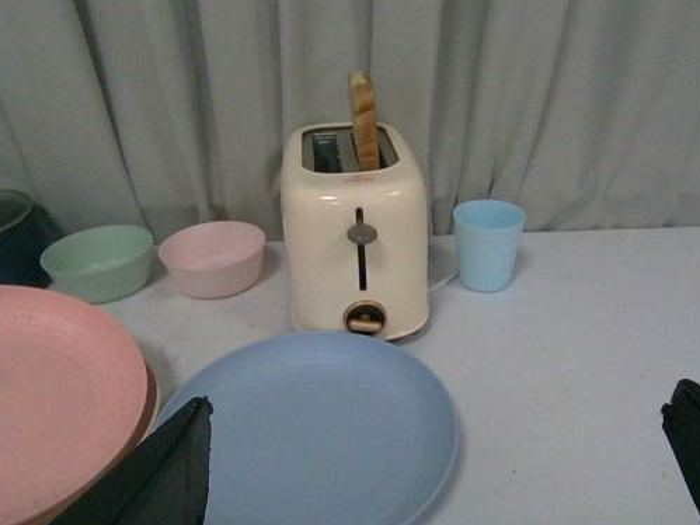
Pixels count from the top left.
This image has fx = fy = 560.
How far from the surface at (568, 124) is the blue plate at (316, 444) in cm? 46.5 cm
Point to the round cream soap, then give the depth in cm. Can't see any round cream soap
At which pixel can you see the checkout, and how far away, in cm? Not visible
